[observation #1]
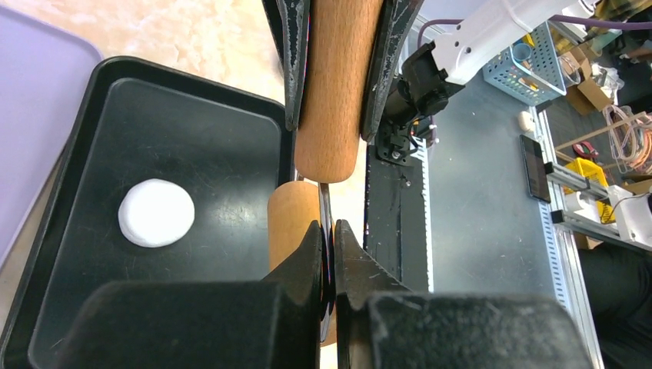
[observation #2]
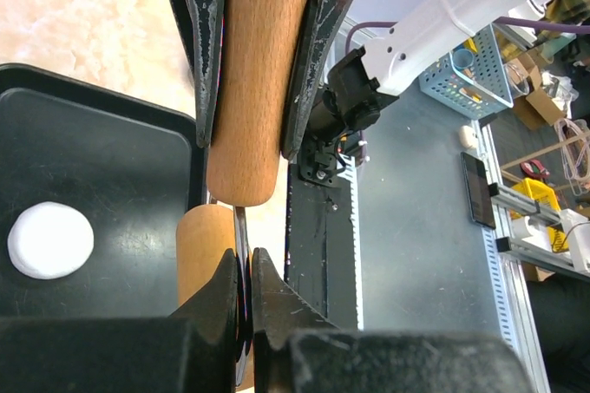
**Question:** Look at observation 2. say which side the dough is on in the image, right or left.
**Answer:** left

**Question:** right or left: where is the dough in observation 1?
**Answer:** left

